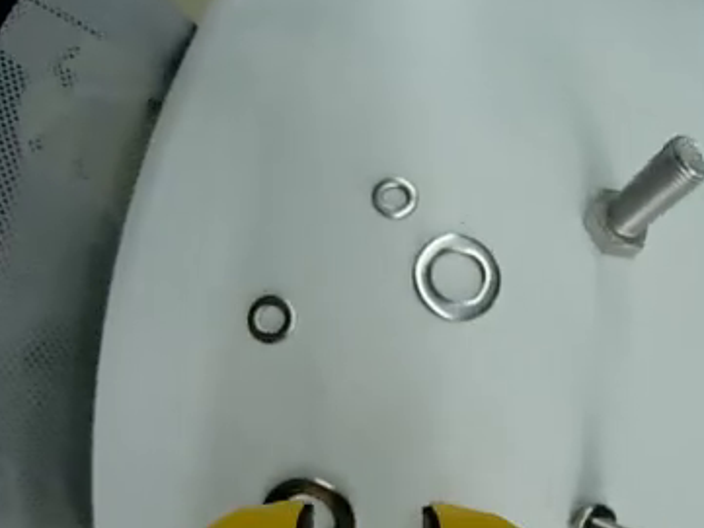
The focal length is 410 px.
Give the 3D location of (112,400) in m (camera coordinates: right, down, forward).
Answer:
(-0.105, 0.056, 0.152)

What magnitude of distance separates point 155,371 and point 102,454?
48 millimetres

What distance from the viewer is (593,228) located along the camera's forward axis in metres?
0.17

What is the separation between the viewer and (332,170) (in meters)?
0.18

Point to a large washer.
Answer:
(312, 519)

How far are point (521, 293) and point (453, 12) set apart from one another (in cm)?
18.8

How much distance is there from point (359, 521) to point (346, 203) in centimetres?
12.9

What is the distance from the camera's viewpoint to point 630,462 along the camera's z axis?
0.437ft

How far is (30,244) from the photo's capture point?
0.15 m

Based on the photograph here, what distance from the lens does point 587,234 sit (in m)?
0.17

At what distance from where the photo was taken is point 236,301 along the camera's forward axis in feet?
0.54

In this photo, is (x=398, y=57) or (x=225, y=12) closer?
(x=398, y=57)

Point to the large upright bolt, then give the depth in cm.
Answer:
(648,191), 13.1 cm

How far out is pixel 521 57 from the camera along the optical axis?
0.21m

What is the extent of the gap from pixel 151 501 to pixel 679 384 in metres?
0.24

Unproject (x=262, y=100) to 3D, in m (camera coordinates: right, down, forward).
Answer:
(-0.046, -0.087, 0.203)

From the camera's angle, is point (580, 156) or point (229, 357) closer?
point (229, 357)

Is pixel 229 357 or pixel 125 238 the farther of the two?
pixel 125 238

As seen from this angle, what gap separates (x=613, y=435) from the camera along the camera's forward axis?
13.8 cm
